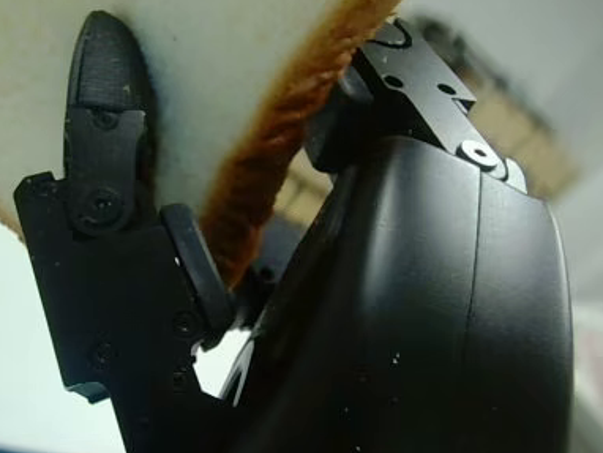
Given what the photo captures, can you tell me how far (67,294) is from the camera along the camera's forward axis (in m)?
0.068

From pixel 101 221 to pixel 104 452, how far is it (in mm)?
262

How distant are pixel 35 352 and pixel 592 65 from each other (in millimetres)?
3944

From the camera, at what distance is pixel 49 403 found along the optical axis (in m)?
0.274

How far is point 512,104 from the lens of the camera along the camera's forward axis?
309.4cm

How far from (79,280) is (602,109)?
3.902m

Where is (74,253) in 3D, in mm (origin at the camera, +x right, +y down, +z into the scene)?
(-35, 4, 70)

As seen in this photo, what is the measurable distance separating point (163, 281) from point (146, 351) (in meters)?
0.011

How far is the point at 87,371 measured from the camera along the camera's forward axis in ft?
0.216

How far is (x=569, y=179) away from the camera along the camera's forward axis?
3336mm

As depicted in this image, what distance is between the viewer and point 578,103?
344.2cm

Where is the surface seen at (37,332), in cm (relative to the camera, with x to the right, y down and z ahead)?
(-18.5, 7.4, 30.7)

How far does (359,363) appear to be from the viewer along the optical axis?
0.191 ft

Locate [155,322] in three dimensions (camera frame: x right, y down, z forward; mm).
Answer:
(-22, 15, 69)

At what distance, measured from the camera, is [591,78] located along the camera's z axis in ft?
11.291

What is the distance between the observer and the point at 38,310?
324 millimetres
